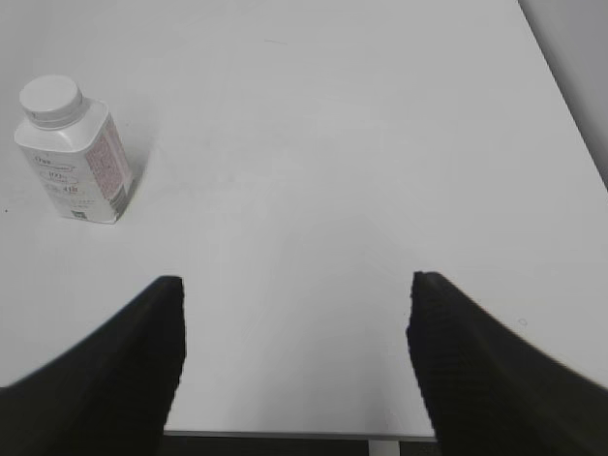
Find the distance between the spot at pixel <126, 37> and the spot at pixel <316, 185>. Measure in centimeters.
30.8cm

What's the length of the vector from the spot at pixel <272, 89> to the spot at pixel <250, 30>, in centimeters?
10.9cm

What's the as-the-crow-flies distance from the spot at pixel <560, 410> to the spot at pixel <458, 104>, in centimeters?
50.2cm

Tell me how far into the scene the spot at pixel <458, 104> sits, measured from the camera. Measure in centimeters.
52.2cm

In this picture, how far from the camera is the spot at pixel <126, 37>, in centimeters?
55.8cm

